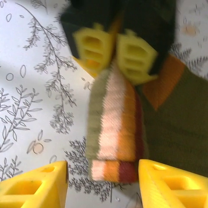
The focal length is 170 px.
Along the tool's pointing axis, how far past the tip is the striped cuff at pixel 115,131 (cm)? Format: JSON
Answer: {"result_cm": 1.4}
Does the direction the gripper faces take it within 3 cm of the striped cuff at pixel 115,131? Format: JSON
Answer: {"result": true}
